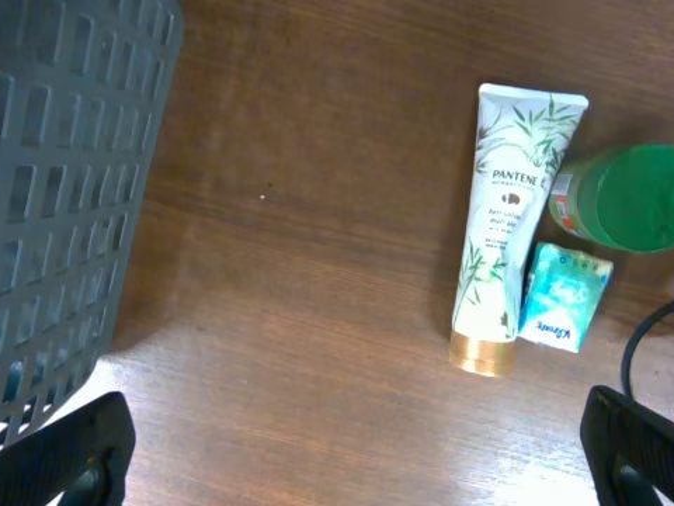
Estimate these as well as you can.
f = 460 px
The range from the camera to pixel (122, 364) is 40.5 centimetres.
The range from the camera to pixel (284, 201) is 37.1 centimetres.
The range from the camera to pixel (518, 44) is 33.4 centimetres.
The range from the camera to pixel (41, 409) is 30.4 centimetres.
The range from the camera to pixel (362, 26) is 34.4 centimetres.
The range from the camera to pixel (414, 229) is 36.4 centimetres.
The distance separating pixel (414, 229) and pixel (284, 201) is roughly 10.7 centimetres.
